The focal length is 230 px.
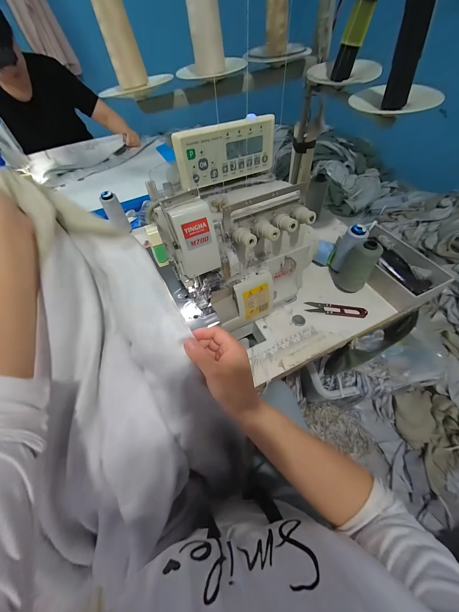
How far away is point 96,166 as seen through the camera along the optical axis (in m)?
0.963

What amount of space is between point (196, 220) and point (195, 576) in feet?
1.230

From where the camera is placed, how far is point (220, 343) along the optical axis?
1.018 feet

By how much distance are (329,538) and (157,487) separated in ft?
0.816

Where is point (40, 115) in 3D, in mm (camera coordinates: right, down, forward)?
(-858, -866, 1028)

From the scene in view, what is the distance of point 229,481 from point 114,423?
0.336 metres

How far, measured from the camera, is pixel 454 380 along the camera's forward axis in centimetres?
95.7

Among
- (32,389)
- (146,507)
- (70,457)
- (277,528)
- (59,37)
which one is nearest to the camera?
(32,389)

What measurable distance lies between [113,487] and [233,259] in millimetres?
375

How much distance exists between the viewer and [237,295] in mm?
375

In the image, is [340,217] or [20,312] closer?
[20,312]

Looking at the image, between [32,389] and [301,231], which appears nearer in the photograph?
[32,389]

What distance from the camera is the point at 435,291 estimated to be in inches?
18.30

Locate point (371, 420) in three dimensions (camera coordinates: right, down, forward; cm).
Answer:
(65.8, 52.8, 104.7)

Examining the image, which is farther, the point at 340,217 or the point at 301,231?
the point at 340,217

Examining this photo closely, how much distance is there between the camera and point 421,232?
1358 millimetres

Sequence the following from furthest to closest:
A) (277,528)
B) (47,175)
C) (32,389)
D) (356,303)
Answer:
(47,175) → (356,303) → (277,528) → (32,389)

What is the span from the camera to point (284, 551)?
9.67 inches

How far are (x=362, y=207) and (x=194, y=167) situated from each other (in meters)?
1.981

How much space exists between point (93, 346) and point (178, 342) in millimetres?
154

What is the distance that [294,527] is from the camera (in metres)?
0.272

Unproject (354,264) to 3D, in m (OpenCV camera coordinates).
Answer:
(0.251, -0.083, 0.456)

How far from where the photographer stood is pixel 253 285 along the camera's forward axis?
0.381 m
